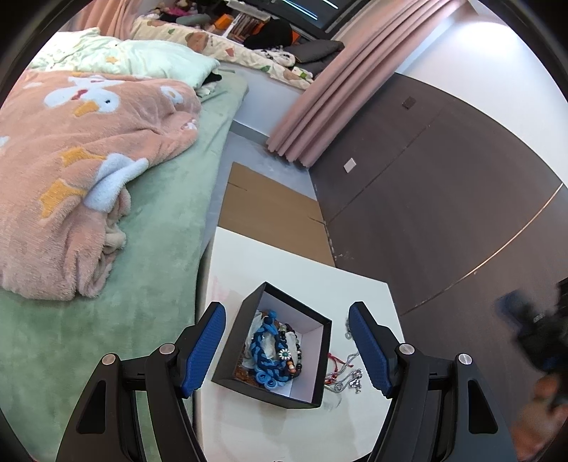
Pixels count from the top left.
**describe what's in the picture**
A two-fingered black and blue gripper hovers over a white table holding a dark open box of small accessories, next to a bed with a green sheet and a pink patterned blanket, with a dark brown panelled surface on the right.

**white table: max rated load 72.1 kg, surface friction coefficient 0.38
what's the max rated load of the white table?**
72.1 kg

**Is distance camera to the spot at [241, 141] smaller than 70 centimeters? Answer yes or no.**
no

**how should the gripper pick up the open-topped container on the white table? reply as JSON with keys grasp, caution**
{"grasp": "pinch one side wall from above, with one finger inside and one outside", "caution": "keep it level so the loose items inside don't spill, and avoid snagging the items lying beside it"}

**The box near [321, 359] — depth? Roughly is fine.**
About 23 centimeters from the camera.

